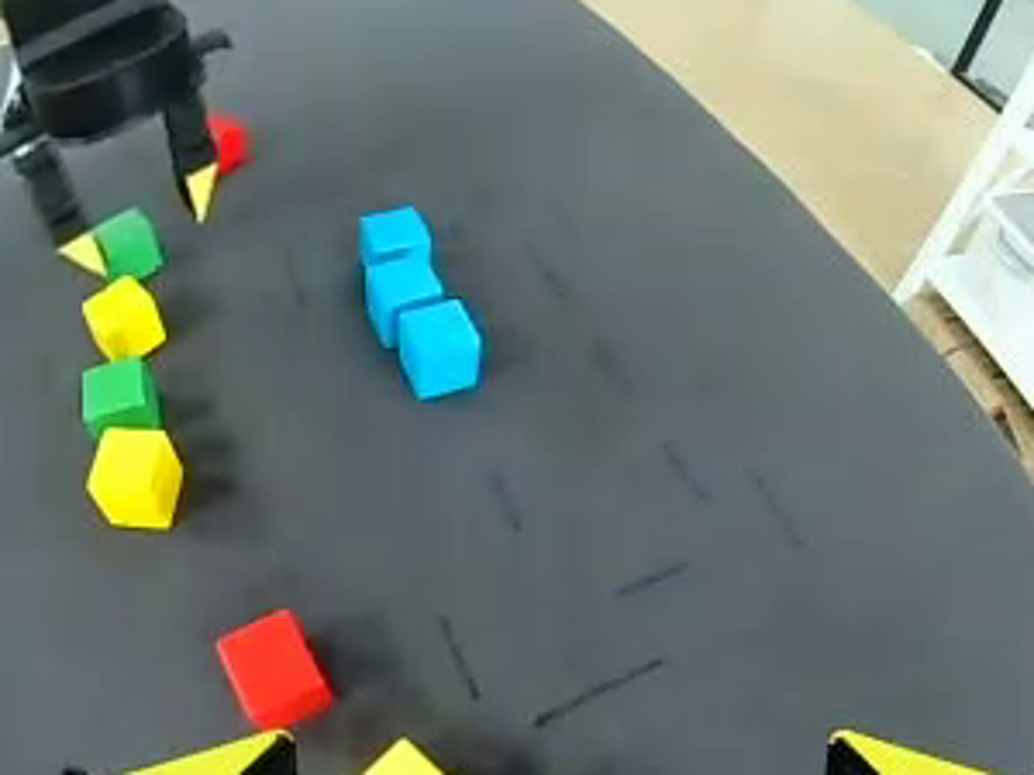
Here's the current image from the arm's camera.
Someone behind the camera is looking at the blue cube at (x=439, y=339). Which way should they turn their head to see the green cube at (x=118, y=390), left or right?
Left.
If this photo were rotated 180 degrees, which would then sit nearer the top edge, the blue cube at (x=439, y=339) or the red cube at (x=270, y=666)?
The red cube.
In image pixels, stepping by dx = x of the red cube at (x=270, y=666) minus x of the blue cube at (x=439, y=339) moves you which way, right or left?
Left.
